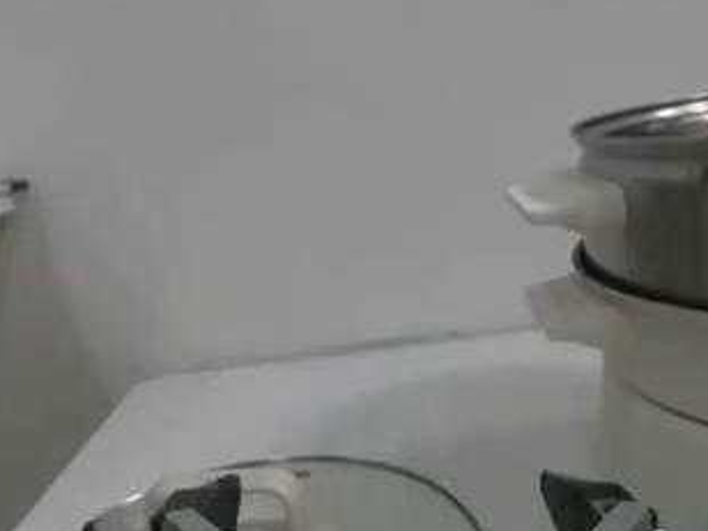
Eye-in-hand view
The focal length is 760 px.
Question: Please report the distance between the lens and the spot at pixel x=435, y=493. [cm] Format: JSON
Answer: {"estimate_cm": 47.6}

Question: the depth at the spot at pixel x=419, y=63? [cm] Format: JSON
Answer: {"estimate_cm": 71.4}

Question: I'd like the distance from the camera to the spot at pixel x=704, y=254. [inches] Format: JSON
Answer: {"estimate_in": 12.1}

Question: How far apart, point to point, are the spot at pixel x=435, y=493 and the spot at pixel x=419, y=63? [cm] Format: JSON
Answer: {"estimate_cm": 40.9}

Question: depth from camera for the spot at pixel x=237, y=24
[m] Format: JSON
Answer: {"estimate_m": 0.713}

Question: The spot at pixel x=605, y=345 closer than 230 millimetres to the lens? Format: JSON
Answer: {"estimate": false}

